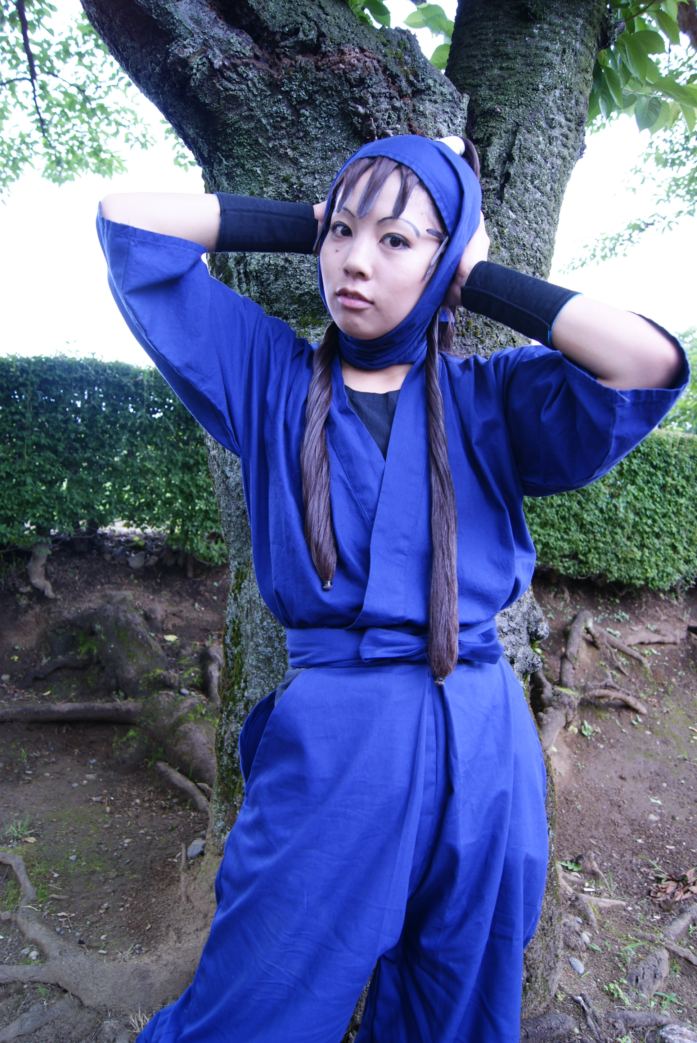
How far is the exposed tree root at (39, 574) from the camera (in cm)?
390.0
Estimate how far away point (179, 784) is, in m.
2.290
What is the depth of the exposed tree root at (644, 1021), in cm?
159.0
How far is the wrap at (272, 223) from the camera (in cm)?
92.0
